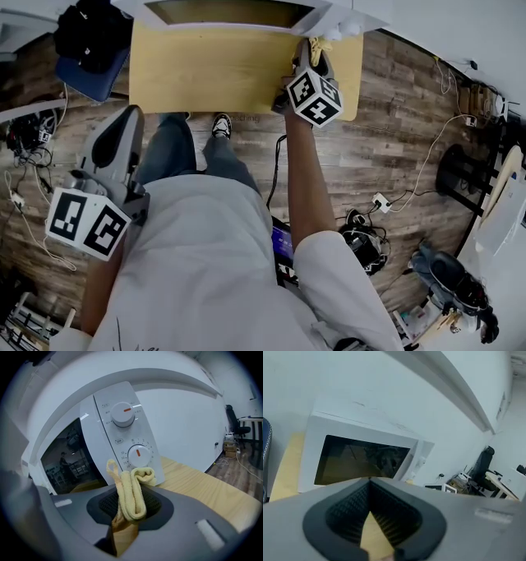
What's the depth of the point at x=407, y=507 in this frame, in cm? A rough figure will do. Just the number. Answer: 8
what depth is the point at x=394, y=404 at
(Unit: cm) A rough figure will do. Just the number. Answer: 74
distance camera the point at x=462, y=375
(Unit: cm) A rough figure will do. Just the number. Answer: 75
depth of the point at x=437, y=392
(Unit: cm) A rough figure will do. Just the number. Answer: 92
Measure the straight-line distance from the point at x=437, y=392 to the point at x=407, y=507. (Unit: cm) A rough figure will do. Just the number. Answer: 108
